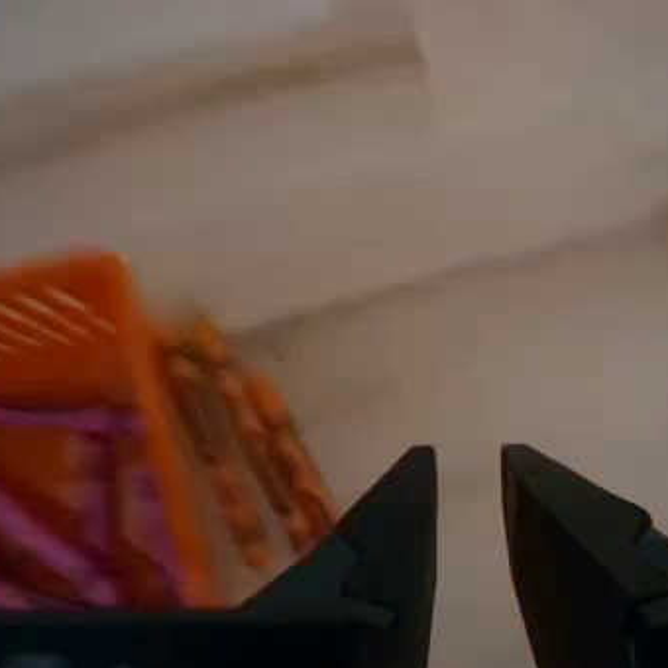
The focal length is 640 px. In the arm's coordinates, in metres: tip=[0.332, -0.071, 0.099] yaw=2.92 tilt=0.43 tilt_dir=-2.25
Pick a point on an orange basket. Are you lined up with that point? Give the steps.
Orange basket: at (32, 333)
Where the gripper would land: (388, 428)
Gap right in the picture ≈ -0.102 m
Gap up in the picture ≈ 0.028 m
Picture right, in the arm's axes = (cos(yaw), sin(yaw)) = (cos(2.92), sin(2.92)) = (-0.976, 0.220)
Picture up, in the arm's axes = (-sin(yaw), cos(yaw)) = (-0.220, -0.976)
Move = gap right × picture right + gap up × picture up = -0.102 × (-0.976, 0.220) + 0.028 × (-0.220, -0.976) = (0.093, -0.050) m
Goal = tip + move = (0.332, -0.071) + (0.093, -0.050) = (0.425, -0.121) m
Length of the move = √(0.093² + (-0.050)²) = 0.106 m
Lined up (within 0.02 m)? 0.106 ≥ 0.02, so no
